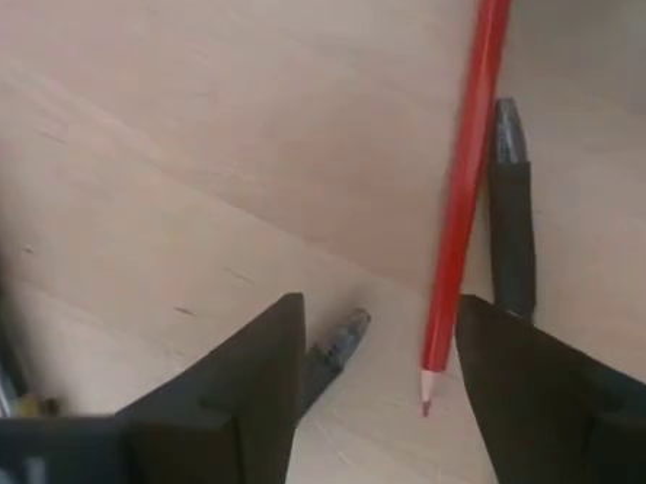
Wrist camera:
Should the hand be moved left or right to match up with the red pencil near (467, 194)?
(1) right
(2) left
1
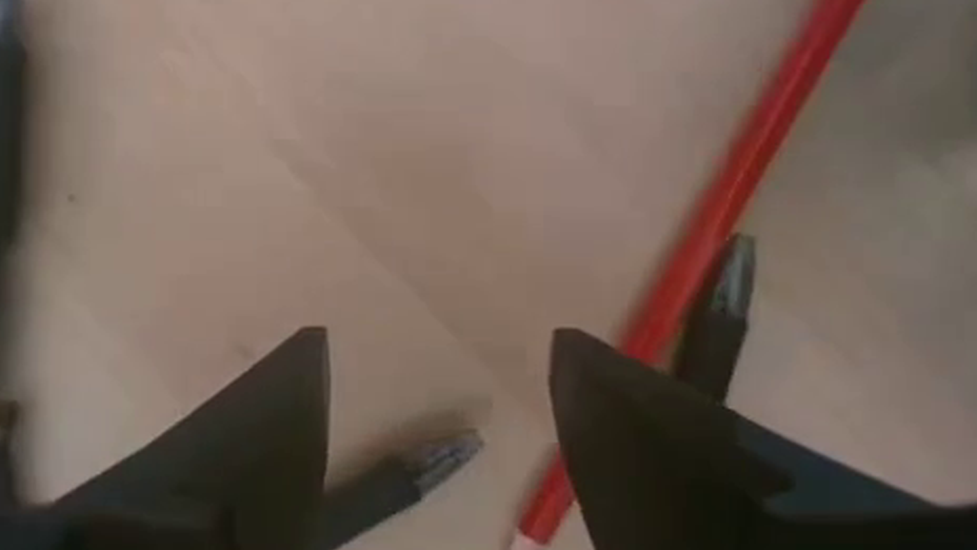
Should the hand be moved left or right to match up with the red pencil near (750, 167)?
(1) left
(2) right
2
